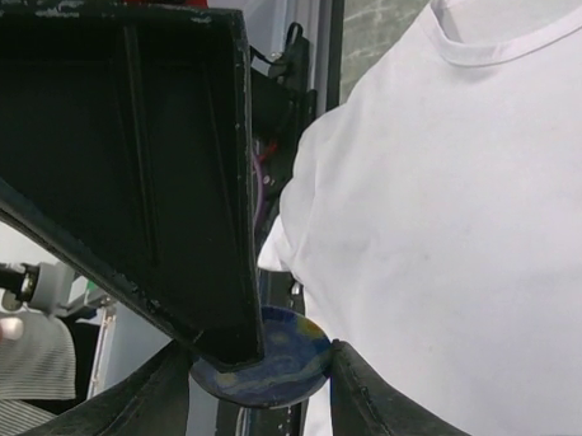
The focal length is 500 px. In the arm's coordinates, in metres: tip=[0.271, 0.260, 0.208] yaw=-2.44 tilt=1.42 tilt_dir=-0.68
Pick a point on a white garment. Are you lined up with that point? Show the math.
White garment: pixel (474, 229)
Where the gripper would land if it went straight down: (556, 430)
Error right in the picture ≈ -0.023 m
Error up in the picture ≈ 0.134 m
Picture right, in the arm's axes = (cos(yaw), sin(yaw)) = (cos(-2.44), sin(-2.44)) = (-0.764, -0.645)
Picture up, in the arm's axes = (-sin(yaw), cos(yaw)) = (0.645, -0.764)
Move = error right × picture right + error up × picture up = -0.023 × (-0.764, -0.645) + 0.134 × (0.645, -0.764) = (0.104, -0.088) m
Goal = tip + move = (0.271, 0.260) + (0.104, -0.088) = (0.375, 0.172) m
Length of the move = √(0.104² + (-0.088)²) = 0.136 m
Lined up (within 0.02 m)? 0.136 ≥ 0.02, so no
